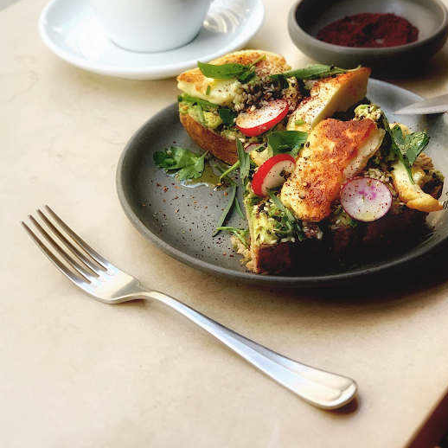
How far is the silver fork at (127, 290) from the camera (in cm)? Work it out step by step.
Opposite edges: (21, 222), (342, 406)
Physical span ~ 20.8 cm
Span in the image = sqrt((342 - 21)**2 + (406 - 222)**2) = 370 px
Focal length ~ 1020 px
Distance from the camera = focal length * physical span / span in the image = 1020 * 20.8 / 370 = 57.3 cm
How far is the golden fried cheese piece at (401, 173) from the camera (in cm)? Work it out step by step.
Opposite edges: (390, 124), (428, 212)
Physical span ~ 5.6 cm
Span in the image = sqrt((428 - 390)**2 + (212 - 124)**2) = 96 px
Distance from the camera = focal length * physical span / span in the image = 1020 * 5.6 / 96 = 59.5 cm
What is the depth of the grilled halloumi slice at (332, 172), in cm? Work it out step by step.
Opposite edges: (370, 119), (297, 217)
Physical span ~ 7.1 cm
Span in the image = sqrt((370 - 297)**2 + (217 - 119)**2) = 122 px
Distance from the camera = focal length * physical span / span in the image = 1020 * 7.1 / 122 = 59.4 cm
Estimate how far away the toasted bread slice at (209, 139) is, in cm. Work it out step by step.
Opposite edges: (182, 123), (237, 154)
Physical span ~ 4.2 cm
Span in the image = sqrt((237 - 182)**2 + (154 - 123)**2) = 63 px
Distance from the camera = focal length * physical span / span in the image = 1020 * 4.2 / 63 = 68.0 cm
